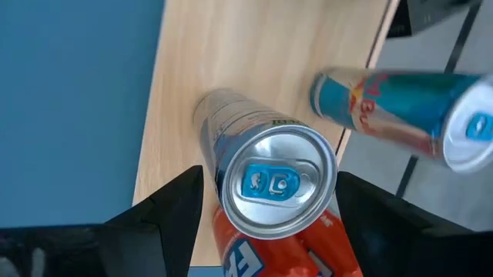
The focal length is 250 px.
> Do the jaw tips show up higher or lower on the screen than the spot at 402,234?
The jaw tips are higher in the image.
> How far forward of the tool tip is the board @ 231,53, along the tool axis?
The board @ 231,53 lies ahead of the gripper tips, along the gripper axis, by 4.9 inches.
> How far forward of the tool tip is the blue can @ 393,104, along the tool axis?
The blue can @ 393,104 lies ahead of the gripper tips, along the gripper axis, by 2.1 inches.
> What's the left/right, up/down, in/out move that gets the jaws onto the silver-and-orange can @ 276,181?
My fingers reach the silver-and-orange can @ 276,181 once I move 0.0 inches right, 0.2 inches up and 0.3 inches back.
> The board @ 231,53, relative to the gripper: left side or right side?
With respect to the fingers, the board @ 231,53 is located on the left.
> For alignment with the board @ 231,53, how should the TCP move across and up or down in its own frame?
In the gripper's own frame, pointing the fingers straight at the board @ 231,53 calls for a shift of 1.0 inches left and 2.0 inches up.
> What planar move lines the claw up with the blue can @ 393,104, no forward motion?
Along its own axes, the gripper should go toward the blue can @ 393,104 by 3.0 inches right and 0.9 inches up.
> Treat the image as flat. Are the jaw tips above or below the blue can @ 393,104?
The jaw tips appear below the blue can @ 393,104 in the image.
